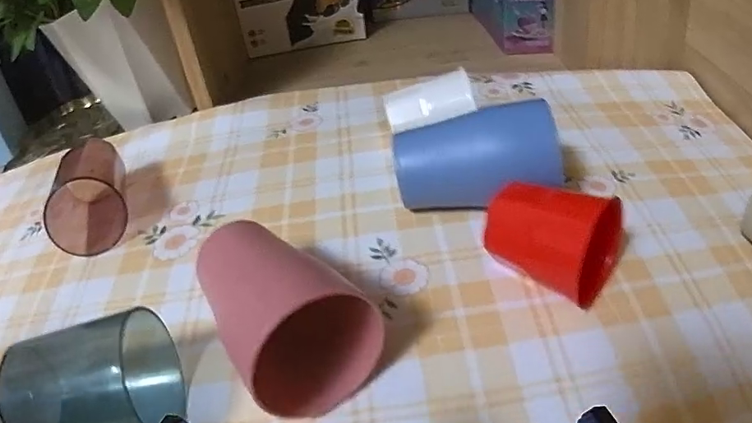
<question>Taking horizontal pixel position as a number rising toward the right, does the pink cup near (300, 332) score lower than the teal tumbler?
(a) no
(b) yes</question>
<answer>a</answer>
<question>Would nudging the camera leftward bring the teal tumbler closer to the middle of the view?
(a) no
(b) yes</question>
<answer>b</answer>
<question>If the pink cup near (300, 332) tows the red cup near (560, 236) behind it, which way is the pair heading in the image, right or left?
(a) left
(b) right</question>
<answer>a</answer>
